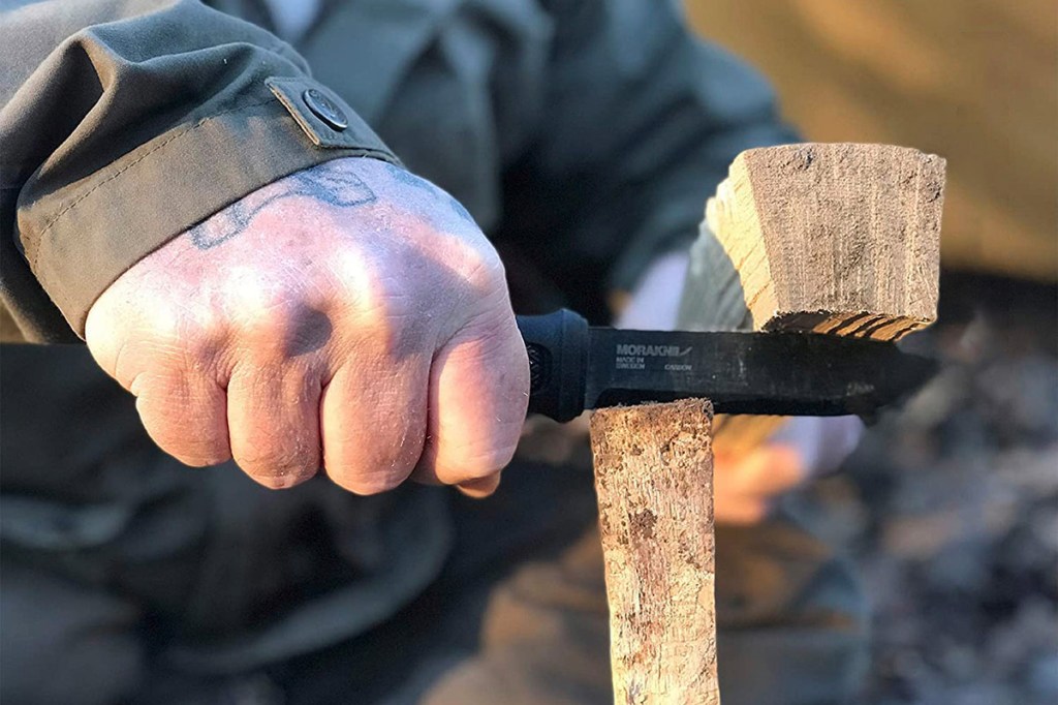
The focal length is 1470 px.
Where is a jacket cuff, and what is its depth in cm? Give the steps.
Pixel: (184, 185)
Opposite edges: (32, 268), (343, 102)
Size in pixels = √((343 - 32)² + (268 - 102)²) = 353 px
True size ≈ 10.3 cm
Depth = focal length · true size / size in pixels = 1470 · 10.3 / 353 = 42.9 cm
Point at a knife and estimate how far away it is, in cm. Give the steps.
Pixel: (713, 369)
Opposite edges: (529, 363), (932, 376)
Size in pixels = √((932 - 529)² + (376 - 363)²) = 403 px
True size ≈ 12.5 cm
Depth = focal length · true size / size in pixels = 1470 · 12.5 / 403 = 45.6 cm
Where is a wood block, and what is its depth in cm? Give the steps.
Pixel: (817, 251)
Opposite edges: (688, 329), (941, 160)
Size in pixels = √((941 - 688)² + (329 - 160)²) = 304 px
True size ≈ 9.0 cm
Depth = focal length · true size / size in pixels = 1470 · 9.0 / 304 = 43.5 cm
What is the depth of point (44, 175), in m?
0.432
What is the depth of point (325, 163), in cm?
43.9
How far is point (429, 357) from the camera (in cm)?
42.6
